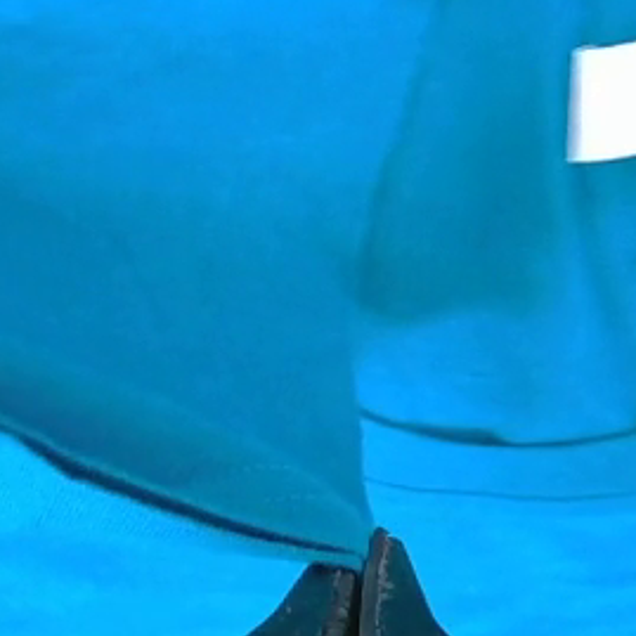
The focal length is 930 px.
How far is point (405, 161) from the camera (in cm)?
20.6
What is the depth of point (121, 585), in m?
0.243
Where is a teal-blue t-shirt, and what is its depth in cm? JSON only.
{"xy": [107, 244], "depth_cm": 20.3}
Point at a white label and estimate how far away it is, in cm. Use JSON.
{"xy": [627, 86], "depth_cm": 20.7}
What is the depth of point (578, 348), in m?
0.235
